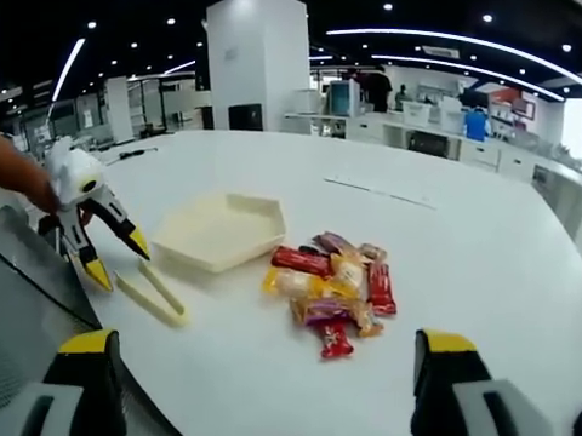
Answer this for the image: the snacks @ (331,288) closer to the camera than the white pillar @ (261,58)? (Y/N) Y
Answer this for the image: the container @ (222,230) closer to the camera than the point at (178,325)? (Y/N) N
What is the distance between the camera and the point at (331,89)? Around 247.8 cm
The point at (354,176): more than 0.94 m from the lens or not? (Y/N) N
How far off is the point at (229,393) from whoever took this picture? Around 17.5 cm
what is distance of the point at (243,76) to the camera Around 287.2 cm
